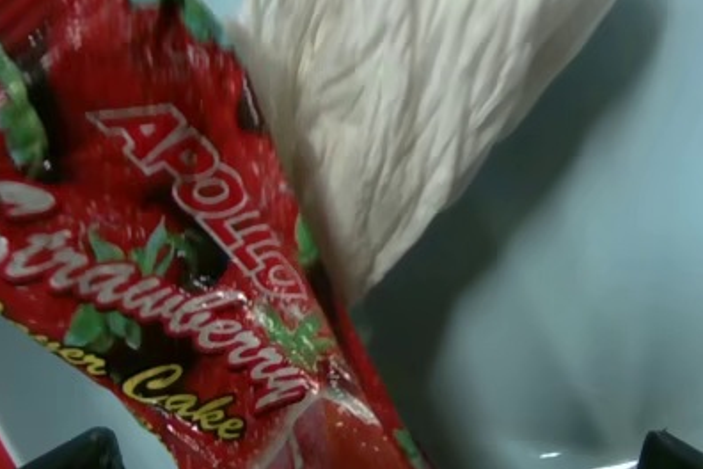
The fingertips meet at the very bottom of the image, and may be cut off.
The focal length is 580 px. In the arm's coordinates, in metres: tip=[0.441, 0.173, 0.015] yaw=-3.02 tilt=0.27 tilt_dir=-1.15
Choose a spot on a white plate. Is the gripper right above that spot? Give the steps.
White plate: pixel (677, 276)
Going straight down, the gripper lands at: (376, 458)
Offset right in the picture: about 0.050 m
Offset up in the picture: about 0.029 m
Picture right, in the arm's axes = (cos(yaw), sin(yaw)) = (cos(-3.02), sin(-3.02)) = (-0.993, -0.121)
Picture up, in the arm's axes = (-sin(yaw), cos(yaw)) = (0.121, -0.993)
Move = offset right * picture right + offset up * picture up = 0.050 * (-0.993, -0.121) + 0.029 * (0.121, -0.993) = (-0.046, -0.035) m
Target = tip + move = (0.441, 0.173) + (-0.046, -0.035) = (0.395, 0.138) m
Distance to move = sqrt((-0.046)^2 + (-0.035)^2) = 0.058 m
Lined up (within 0.02 m)? 0.058 >= 0.02, so no
